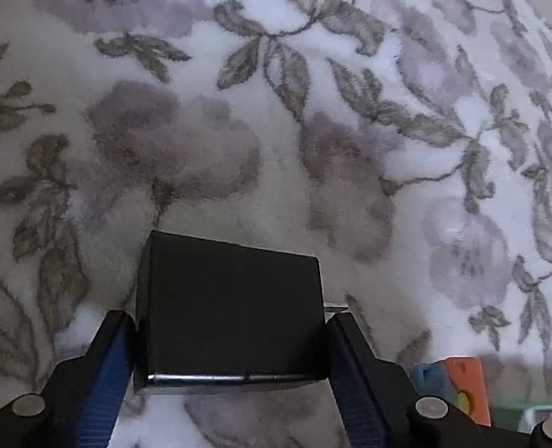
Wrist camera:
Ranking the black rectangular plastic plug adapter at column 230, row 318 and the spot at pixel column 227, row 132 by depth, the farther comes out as the spot at pixel column 227, row 132.
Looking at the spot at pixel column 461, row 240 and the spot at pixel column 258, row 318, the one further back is the spot at pixel column 461, row 240.
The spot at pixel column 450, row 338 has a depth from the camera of 20 centimeters.
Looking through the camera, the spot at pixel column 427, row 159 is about 21 centimeters away.
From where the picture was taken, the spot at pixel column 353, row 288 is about 18 centimeters away.
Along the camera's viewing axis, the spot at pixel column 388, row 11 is 23 centimeters out.
